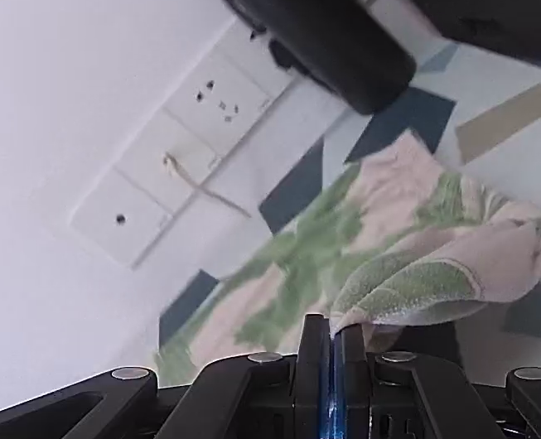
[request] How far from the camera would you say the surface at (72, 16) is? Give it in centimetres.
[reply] Roughly 59.3 cm from the viewpoint.
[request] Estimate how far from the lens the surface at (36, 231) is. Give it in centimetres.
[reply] The depth is 68.0 cm.
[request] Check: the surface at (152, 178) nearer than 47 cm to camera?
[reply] No
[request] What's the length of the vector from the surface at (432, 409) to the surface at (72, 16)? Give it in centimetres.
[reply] Somewhere around 61.0 cm.
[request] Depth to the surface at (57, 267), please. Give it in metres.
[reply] Its depth is about 0.702 m.
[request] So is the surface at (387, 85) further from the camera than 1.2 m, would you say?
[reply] No
